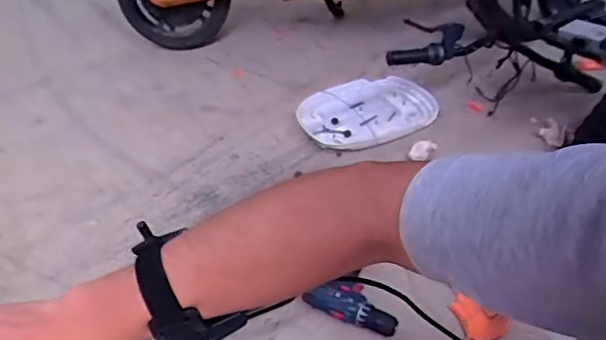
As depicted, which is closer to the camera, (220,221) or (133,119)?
(220,221)

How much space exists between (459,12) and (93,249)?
5.175ft

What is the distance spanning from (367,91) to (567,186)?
139.3 cm

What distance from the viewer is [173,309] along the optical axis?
39.8 centimetres

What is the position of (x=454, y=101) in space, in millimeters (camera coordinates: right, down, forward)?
(416, -188, 1622)

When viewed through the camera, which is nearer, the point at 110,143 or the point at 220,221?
the point at 220,221

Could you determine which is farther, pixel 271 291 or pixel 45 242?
pixel 45 242

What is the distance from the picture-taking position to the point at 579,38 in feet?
4.060

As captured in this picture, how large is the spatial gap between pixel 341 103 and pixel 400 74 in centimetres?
28.6

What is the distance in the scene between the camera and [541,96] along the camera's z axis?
1.611m

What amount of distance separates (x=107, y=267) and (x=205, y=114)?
60.7cm

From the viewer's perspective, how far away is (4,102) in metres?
1.910

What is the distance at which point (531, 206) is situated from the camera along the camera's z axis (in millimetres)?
317

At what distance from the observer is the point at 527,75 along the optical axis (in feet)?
5.244

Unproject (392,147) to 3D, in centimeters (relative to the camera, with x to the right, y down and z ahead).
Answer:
(22.9, -5.8, 151.2)

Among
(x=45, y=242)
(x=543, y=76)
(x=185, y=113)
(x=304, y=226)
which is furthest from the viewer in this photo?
(x=185, y=113)

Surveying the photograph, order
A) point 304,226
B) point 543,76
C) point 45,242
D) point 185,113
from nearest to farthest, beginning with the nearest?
1. point 304,226
2. point 45,242
3. point 543,76
4. point 185,113

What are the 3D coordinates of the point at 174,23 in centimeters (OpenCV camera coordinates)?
(-44.6, -50.9, 205.0)

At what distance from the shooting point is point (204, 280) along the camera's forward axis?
39.1 centimetres

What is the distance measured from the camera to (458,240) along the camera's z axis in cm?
33.4

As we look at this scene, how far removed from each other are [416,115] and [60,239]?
957 millimetres

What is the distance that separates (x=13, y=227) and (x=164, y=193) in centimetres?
34.5

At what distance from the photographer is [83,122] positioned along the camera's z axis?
5.796 ft
